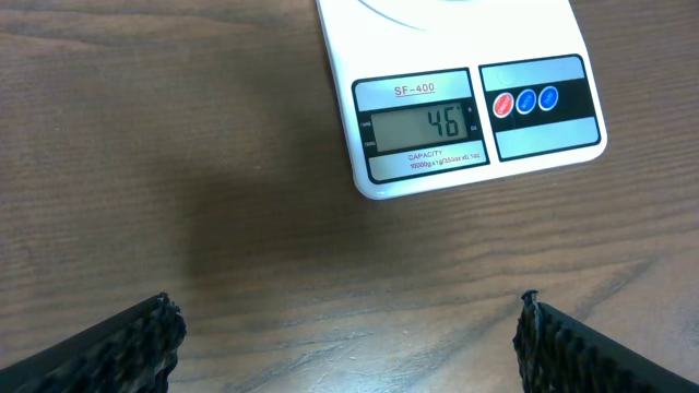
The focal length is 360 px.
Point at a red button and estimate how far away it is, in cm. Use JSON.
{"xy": [504, 105], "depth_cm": 19.7}
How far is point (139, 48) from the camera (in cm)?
19.5
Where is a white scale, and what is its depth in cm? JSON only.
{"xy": [464, 81], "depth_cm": 19.5}
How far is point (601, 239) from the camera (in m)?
0.206
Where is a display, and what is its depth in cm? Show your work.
Pixel: (423, 126)
Opposite edges: (374, 133), (464, 120)
Span in the image = sqrt((464 - 374)**2 + (133 - 120)**2) = 91 px
Physical span ~ 5.1 cm
Distance from the camera = focal length * physical span / span in the image = 360 * 5.1 / 91 = 20.2 cm
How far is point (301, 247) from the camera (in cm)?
18.3
